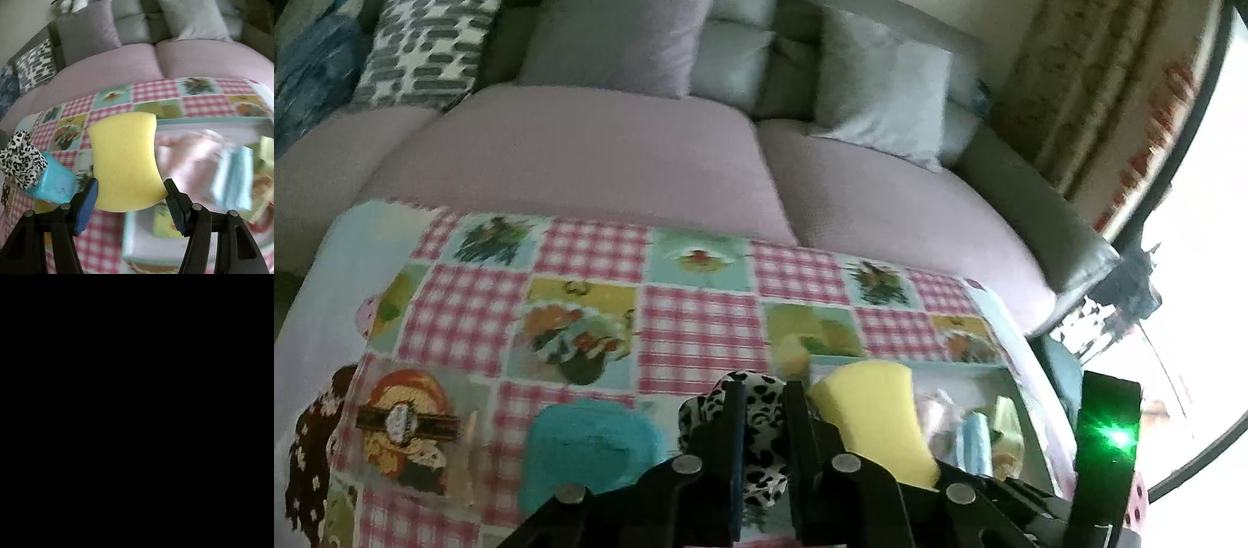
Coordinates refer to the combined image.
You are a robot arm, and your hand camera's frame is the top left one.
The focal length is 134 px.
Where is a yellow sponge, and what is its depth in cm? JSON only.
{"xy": [124, 159], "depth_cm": 11.7}
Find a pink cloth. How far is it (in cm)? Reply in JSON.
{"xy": [189, 153], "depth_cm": 15.2}
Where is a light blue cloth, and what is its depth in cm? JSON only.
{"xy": [235, 176], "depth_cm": 12.6}
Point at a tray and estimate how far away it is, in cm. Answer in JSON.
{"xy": [224, 120], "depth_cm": 20.1}
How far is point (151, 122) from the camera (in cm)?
13.0
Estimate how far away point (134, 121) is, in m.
0.130
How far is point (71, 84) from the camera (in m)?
0.535
